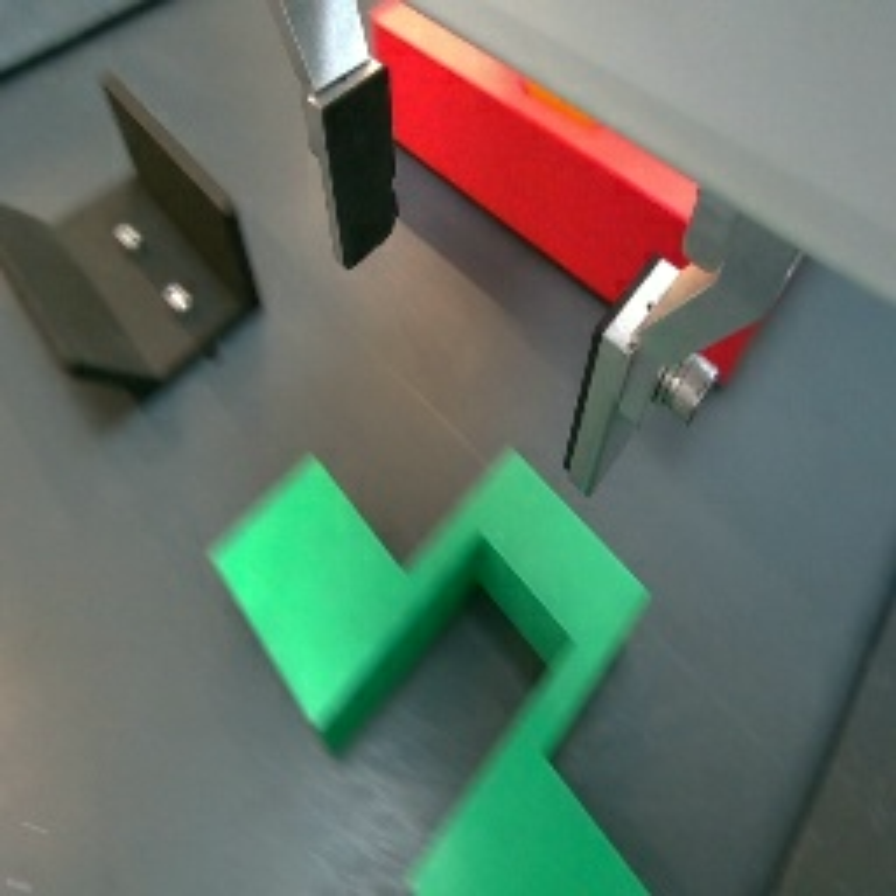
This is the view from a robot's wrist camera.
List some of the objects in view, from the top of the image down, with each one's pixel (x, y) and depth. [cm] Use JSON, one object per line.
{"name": "red block", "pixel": [572, 187], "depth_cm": 25.8}
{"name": "black metal bracket", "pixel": [152, 274], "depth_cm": 28.1}
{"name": "green zigzag block", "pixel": [337, 617], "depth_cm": 17.8}

